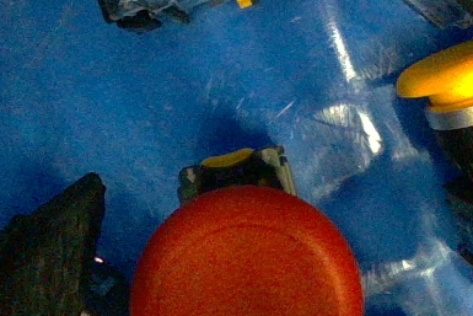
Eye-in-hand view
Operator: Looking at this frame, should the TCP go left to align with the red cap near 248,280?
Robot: Yep.
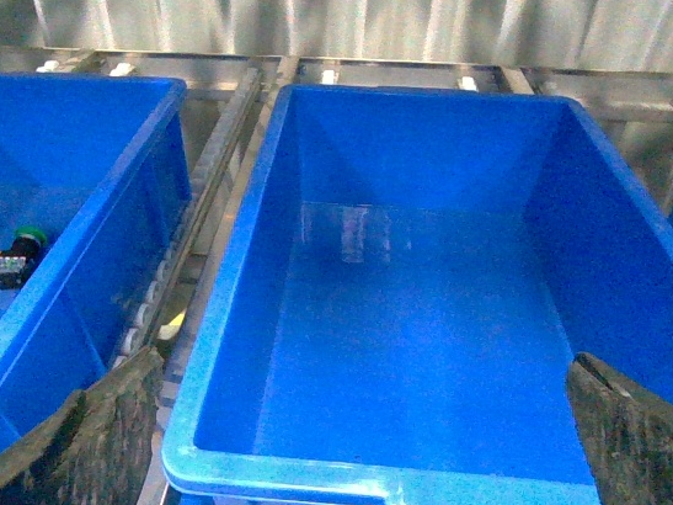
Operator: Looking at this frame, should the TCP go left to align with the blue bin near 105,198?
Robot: Yep.
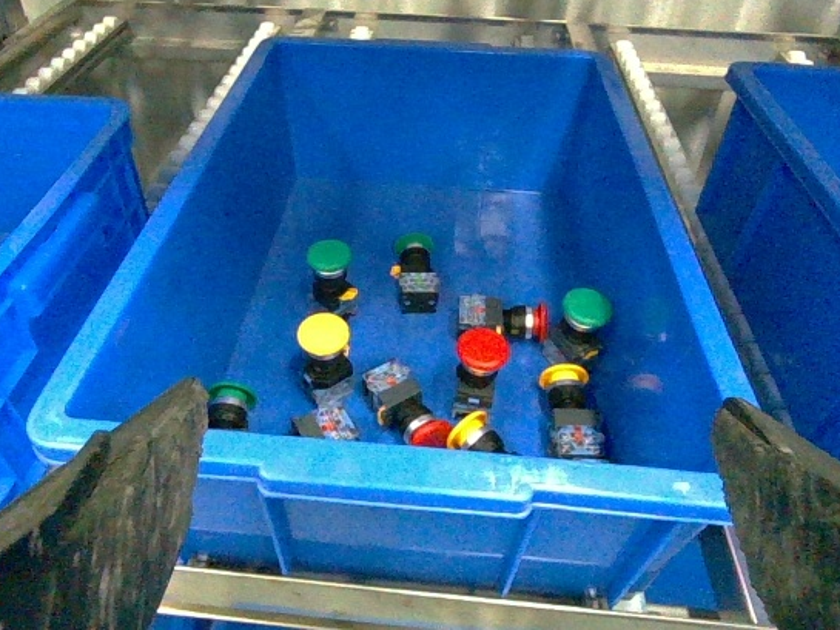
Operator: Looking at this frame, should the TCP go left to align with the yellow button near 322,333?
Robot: Yep.
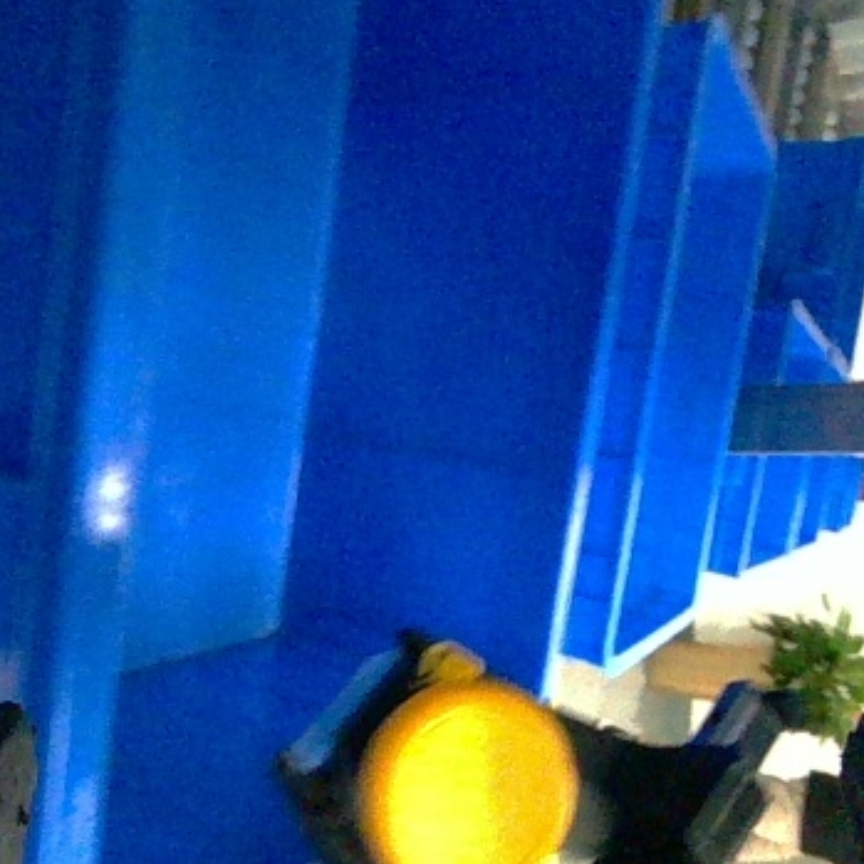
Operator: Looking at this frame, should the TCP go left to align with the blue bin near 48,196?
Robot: Yep.
